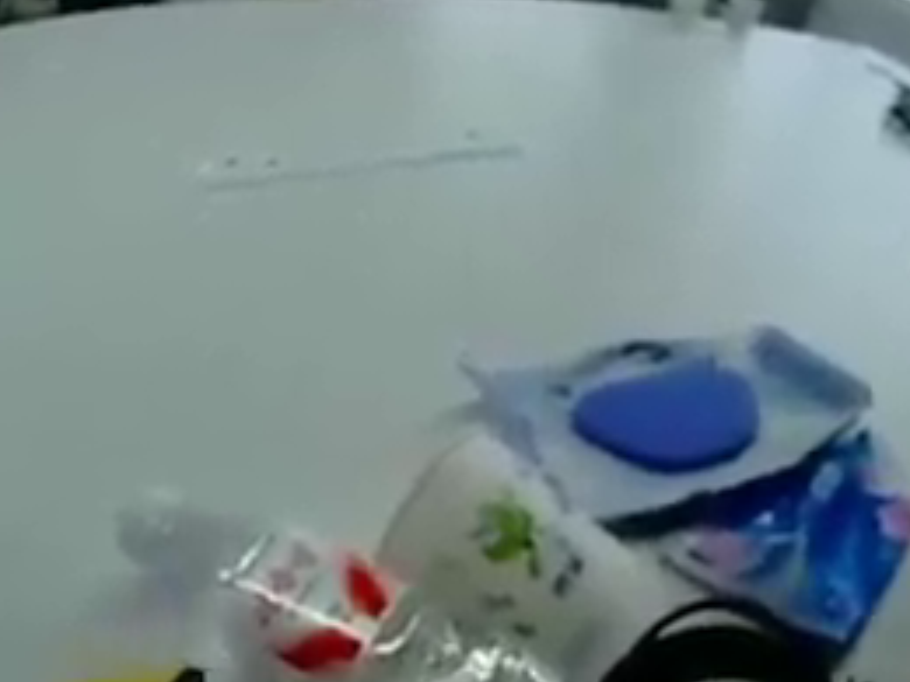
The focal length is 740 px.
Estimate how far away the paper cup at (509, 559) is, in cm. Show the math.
Actual size ≈ 8.5 cm
Endpoints: (413, 485), (596, 626)
Size in pixels = √((596 - 413)² + (626 - 485)²) = 231 px
Distance from the camera = focal length × actual size / size in pixels = 740 × 8.5 / 231 = 27.2 cm
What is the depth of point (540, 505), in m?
0.275
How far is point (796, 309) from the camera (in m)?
0.557
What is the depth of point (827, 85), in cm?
124.7
